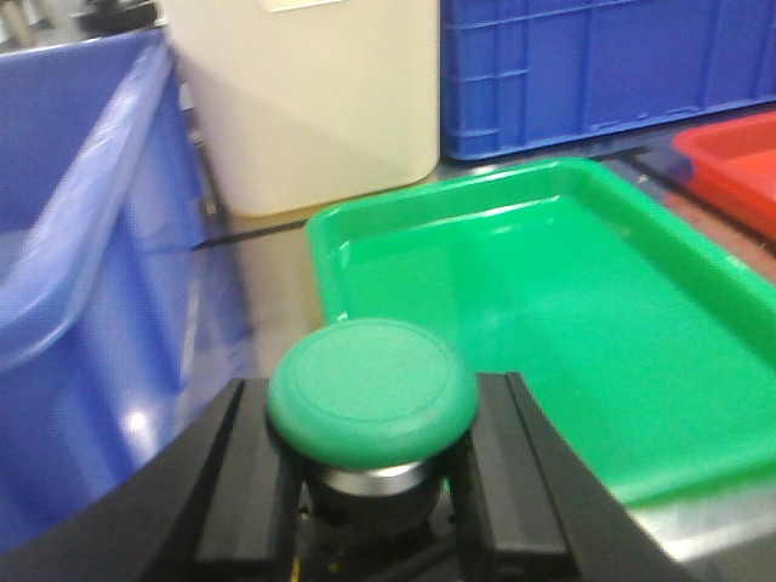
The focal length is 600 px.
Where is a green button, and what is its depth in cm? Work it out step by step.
Location: (370, 393)
Edge pixels: (269, 394), (477, 394)
Size in the image = 477 - 269 = 208 px
True size ≈ 3.7 cm
Distance from the camera = focal length · true size / size in the image = 600 · 3.7 / 208 = 10.7 cm
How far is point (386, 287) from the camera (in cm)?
46.1
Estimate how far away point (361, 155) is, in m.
0.57
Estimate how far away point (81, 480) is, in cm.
22.0
